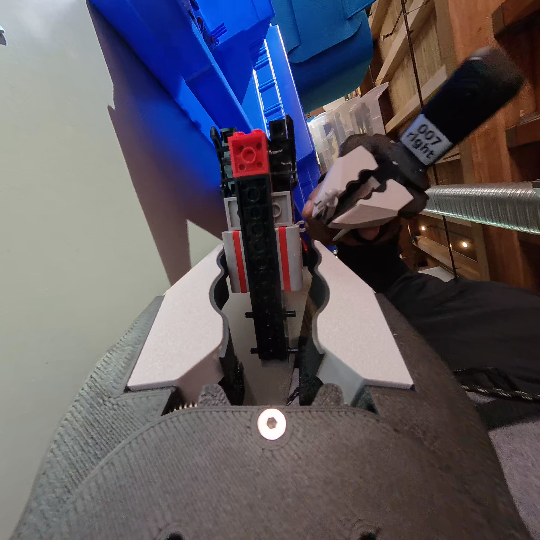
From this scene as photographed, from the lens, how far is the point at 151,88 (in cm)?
17.8

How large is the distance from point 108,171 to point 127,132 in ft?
0.13

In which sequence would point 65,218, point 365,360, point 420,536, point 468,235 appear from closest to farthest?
1. point 420,536
2. point 365,360
3. point 65,218
4. point 468,235

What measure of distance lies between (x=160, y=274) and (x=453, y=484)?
138 mm

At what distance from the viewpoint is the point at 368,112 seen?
148.3 centimetres

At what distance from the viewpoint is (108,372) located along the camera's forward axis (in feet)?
0.21

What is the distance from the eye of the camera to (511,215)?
7.322ft

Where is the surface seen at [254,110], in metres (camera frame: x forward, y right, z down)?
(0.323, -0.022, -0.223)

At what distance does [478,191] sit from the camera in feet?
8.70

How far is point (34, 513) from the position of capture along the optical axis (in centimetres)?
4.2

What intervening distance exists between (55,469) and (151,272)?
0.09m

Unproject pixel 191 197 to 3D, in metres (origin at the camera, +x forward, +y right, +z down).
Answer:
(0.188, -0.064, -0.059)

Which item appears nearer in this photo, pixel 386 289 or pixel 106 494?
pixel 106 494

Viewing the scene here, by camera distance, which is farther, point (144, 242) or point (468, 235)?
point (468, 235)

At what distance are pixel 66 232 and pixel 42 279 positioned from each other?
22mm

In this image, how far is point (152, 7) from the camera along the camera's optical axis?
0.14 meters

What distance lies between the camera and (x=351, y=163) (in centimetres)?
18.2

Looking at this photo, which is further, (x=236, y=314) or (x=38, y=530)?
(x=236, y=314)

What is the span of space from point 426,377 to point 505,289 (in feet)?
1.16

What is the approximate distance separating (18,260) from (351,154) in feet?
0.69

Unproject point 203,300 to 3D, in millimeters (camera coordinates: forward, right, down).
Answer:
(90, -26, 12)

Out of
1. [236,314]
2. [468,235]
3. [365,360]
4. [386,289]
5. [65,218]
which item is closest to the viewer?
[365,360]

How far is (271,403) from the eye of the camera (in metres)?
0.22
